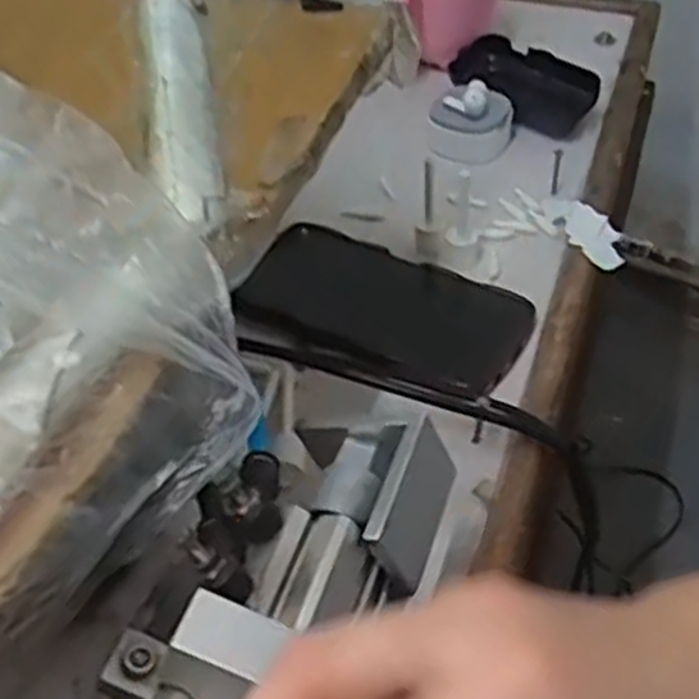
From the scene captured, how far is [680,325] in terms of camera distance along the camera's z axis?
1.55 m

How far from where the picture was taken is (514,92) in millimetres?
688

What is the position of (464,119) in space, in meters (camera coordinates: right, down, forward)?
(0.079, -0.157, 0.631)

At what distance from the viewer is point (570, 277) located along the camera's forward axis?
533 mm

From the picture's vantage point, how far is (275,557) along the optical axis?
12.13 inches

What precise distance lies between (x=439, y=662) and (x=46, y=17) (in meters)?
0.40

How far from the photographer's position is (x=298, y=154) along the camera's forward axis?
14.79 inches

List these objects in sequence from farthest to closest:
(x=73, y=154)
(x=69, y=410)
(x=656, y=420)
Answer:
(x=656, y=420) > (x=73, y=154) > (x=69, y=410)

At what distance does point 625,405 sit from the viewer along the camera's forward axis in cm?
145.7

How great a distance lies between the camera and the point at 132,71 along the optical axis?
0.42 meters

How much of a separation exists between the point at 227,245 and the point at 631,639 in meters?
0.19

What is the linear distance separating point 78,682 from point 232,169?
0.659 ft

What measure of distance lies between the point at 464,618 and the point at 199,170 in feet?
0.69

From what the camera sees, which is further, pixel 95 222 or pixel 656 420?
pixel 656 420

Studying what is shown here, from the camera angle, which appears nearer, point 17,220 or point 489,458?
point 17,220

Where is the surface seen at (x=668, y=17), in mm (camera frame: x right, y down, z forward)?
(453, -470, 1300)

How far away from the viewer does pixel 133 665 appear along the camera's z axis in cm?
31.2

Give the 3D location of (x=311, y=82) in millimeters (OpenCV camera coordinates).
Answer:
(-16, -116, 404)

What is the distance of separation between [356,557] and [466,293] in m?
0.25

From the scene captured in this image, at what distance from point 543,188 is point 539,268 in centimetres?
8.5

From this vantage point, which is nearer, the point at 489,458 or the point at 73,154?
the point at 73,154

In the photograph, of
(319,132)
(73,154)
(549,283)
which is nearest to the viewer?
(73,154)

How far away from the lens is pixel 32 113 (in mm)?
299
